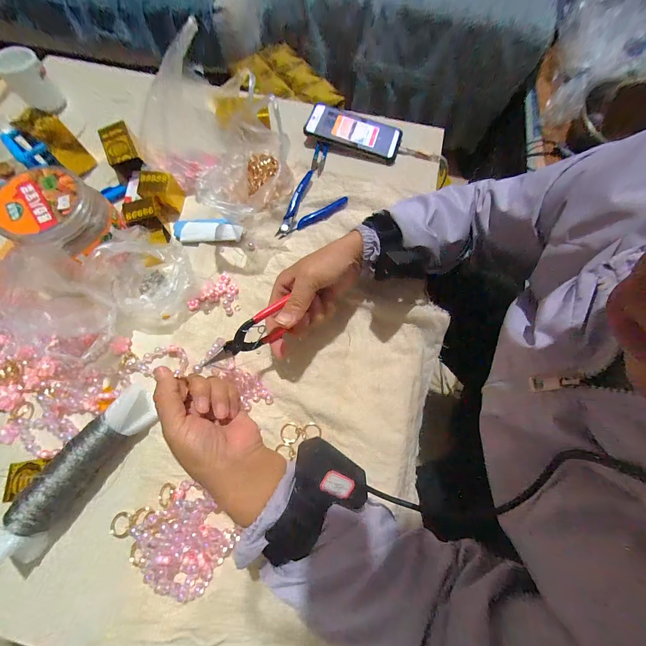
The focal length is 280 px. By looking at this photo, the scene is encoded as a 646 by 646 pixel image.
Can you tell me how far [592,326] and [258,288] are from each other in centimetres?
33.4

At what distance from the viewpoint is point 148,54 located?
0.852 meters

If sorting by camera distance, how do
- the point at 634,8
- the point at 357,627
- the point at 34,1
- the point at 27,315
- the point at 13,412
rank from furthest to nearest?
the point at 34,1 > the point at 634,8 > the point at 13,412 > the point at 27,315 > the point at 357,627

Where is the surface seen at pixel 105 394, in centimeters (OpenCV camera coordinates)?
(-25.3, 8.3, 32.1)

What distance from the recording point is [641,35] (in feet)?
2.327

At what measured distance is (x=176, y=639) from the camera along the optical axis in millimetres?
257

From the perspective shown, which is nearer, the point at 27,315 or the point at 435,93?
the point at 27,315

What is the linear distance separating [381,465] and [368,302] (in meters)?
0.194

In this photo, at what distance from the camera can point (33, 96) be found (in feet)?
1.545

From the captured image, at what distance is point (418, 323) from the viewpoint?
35.8 cm

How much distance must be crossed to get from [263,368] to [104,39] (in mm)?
1196

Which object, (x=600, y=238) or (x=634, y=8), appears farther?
(x=634, y=8)

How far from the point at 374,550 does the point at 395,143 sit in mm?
567

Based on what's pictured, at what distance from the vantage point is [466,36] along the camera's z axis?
0.866 m

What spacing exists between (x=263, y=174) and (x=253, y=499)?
1.445ft

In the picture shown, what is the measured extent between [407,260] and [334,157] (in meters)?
0.261

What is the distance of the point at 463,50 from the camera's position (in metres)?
0.901

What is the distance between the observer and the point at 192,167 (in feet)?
1.444

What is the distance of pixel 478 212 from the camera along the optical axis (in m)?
0.337

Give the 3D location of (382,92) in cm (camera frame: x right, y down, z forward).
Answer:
(21.8, -83.8, 100.3)

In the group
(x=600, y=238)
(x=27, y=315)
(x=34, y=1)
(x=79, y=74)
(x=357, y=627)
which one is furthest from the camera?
(x=34, y=1)

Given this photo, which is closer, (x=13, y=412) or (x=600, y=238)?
(x=600, y=238)

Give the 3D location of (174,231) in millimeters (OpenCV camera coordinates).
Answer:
(-220, -137, 410)
